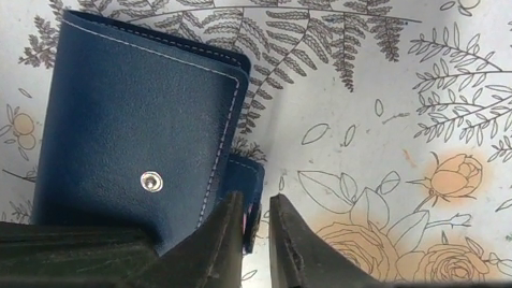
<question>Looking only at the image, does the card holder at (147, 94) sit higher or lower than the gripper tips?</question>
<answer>higher</answer>
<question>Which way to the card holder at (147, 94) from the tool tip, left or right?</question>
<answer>left</answer>
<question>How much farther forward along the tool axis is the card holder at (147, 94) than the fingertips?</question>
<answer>41 millimetres</answer>
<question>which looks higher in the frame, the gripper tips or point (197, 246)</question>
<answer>the gripper tips</answer>
